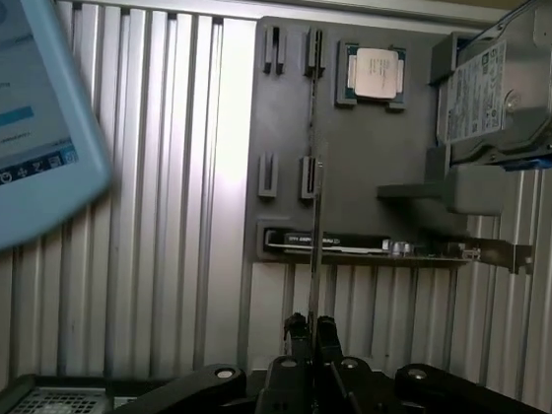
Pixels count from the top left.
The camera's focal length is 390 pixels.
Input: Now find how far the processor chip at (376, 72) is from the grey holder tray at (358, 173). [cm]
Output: 8.9 cm.
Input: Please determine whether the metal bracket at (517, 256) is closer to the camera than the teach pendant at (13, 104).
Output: Yes.
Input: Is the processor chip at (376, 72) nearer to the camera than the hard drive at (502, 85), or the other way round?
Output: The hard drive.
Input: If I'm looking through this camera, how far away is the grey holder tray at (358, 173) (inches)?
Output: 13.8 in.
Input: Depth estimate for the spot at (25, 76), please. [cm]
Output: 29.6 cm.
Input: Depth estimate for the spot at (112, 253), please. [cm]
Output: 34.1 cm.
